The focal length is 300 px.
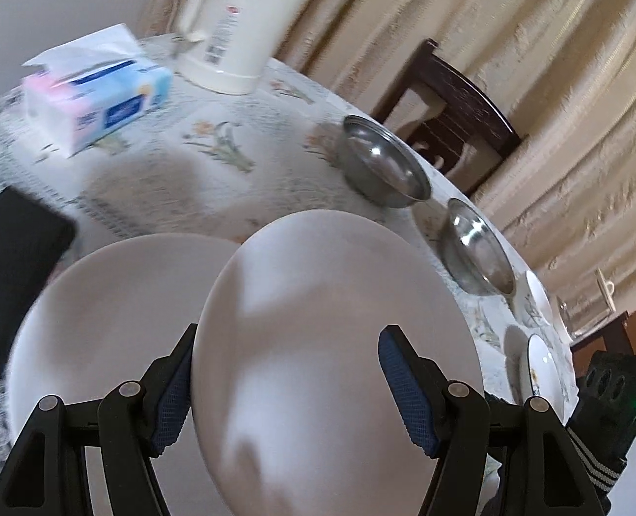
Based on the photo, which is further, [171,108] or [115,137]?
[171,108]

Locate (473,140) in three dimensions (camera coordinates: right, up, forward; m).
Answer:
(0.466, 0.340, 0.763)

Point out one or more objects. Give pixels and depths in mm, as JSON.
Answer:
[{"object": "white thermos jug", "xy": [242, 10], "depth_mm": 243}]

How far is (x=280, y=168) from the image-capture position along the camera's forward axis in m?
0.30

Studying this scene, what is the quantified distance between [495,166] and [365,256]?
2.595 feet

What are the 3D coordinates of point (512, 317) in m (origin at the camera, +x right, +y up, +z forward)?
(0.345, -0.105, 0.445)

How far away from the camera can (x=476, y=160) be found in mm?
791

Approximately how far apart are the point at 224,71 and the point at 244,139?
105 mm

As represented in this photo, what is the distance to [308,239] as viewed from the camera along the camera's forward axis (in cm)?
16.2

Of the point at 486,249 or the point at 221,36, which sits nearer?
the point at 221,36

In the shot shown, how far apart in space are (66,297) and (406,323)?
0.680 ft

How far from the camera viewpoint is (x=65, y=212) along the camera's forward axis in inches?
5.93

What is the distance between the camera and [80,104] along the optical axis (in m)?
0.15

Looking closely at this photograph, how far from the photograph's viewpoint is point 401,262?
200 mm

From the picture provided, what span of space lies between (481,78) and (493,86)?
0.141 ft

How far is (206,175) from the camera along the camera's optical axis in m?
0.24

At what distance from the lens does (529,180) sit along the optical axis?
65.6cm
